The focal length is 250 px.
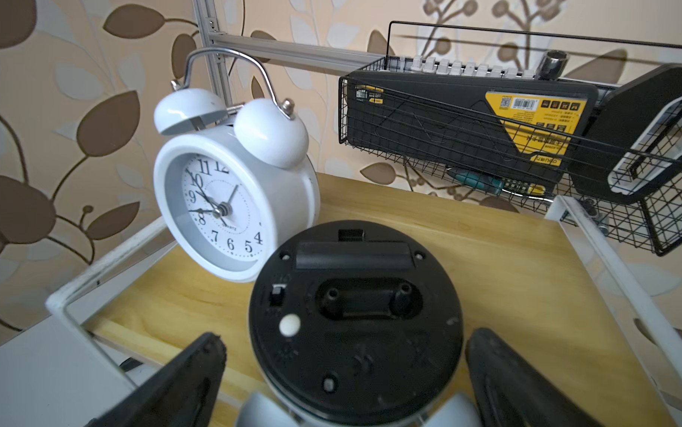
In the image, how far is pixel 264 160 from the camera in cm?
11.4

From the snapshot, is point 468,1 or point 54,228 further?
point 54,228

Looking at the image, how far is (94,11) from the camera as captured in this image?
456 millimetres

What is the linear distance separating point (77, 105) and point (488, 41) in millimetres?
729

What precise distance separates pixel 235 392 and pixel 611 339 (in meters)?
0.205

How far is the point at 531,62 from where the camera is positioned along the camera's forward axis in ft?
1.119

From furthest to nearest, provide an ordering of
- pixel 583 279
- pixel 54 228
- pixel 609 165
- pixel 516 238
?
pixel 54 228 > pixel 609 165 > pixel 516 238 > pixel 583 279

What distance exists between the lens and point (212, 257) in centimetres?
15.6

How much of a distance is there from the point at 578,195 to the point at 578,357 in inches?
8.81

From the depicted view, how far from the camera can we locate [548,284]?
0.173 meters

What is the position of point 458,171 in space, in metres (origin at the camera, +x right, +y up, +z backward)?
(0.140, 0.047, -0.297)

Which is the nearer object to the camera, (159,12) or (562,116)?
(562,116)

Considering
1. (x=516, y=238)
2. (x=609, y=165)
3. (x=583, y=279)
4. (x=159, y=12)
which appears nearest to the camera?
(x=583, y=279)

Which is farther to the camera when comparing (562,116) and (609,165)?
(609,165)

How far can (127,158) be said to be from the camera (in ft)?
1.842

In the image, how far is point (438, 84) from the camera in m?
0.267

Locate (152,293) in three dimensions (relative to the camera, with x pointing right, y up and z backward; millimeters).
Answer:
(-119, -47, -161)

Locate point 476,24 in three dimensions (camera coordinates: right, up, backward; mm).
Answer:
(196, 254, -352)

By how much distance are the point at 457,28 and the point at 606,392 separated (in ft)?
1.373

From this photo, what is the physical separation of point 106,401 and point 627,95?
29.65 inches

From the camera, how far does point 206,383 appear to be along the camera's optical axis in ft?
0.289

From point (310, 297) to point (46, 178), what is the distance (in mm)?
660

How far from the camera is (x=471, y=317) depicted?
6.05 inches
